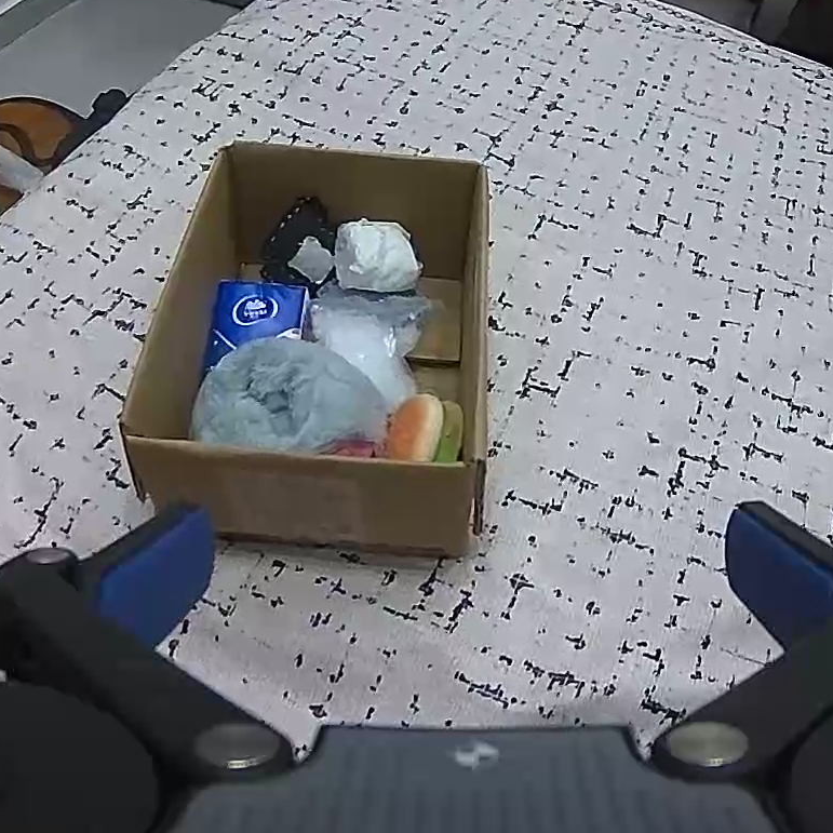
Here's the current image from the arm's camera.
To wedge a folded napkin into the gap between the blue tissue pack and the orange-green sponge, which side of the orange-green sponge should it go against, from the camera's view: right or left? Return JSON.
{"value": "left"}
Which is horizontally closer to the right edge of the image, the blue tissue pack or the orange-green sponge? Return JSON.
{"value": "the orange-green sponge"}
In a y-up frame laid over the photo, is the y component of the offset vector from the white wad toward the orange-green sponge positive or negative? Return JSON.
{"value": "negative"}
